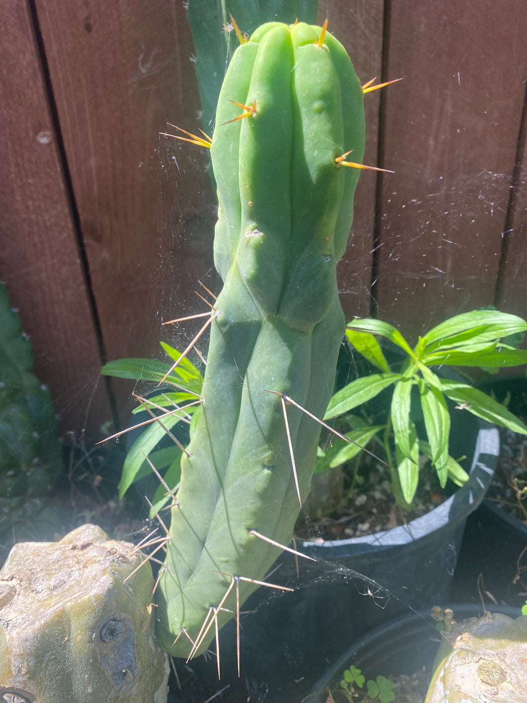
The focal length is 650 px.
### Tell me how far it is between the narrow green leaf @ [435, 427] and the pot rim @ [434, 516]. (Unit: inches) Just the number.
2.7

### Tell me how far it is between the green leafy plant @ [159, 429] and the surface at [471, 479]. (Unit: inches) Just the number.
8.2

### Tell me how far it is between the surface at [19, 474] and the surface at [309, 156]. (Unit: inches) Just the number.
13.4

### Please tell me the depth of the narrow green leaf @ [435, 427] as seen from the camera. (Unit: inches) Just the number.
15.4

### I'd like the distance from the camera to the pot rim @ [434, 516]. (Unit: inches) Just the number.
16.7

### how much further back is the surface at [471, 479] compared to the surface at [90, 585]
(Unit: inches) Just the number.
3.6

### what depth is the green leafy plant @ [159, 429] at
(Unit: inches) Just the number.
16.5

### Depth of the surface at [19, 474] from the viewer, in inches? Just the number.
19.1

